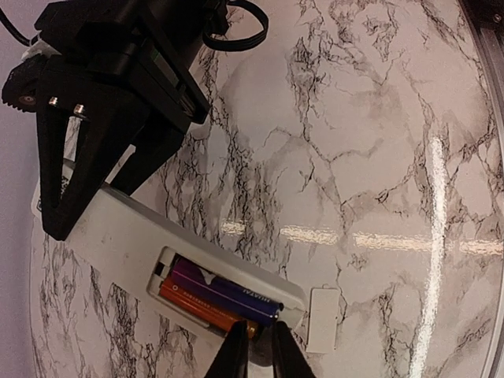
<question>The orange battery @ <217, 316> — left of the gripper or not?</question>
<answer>Yes.</answer>
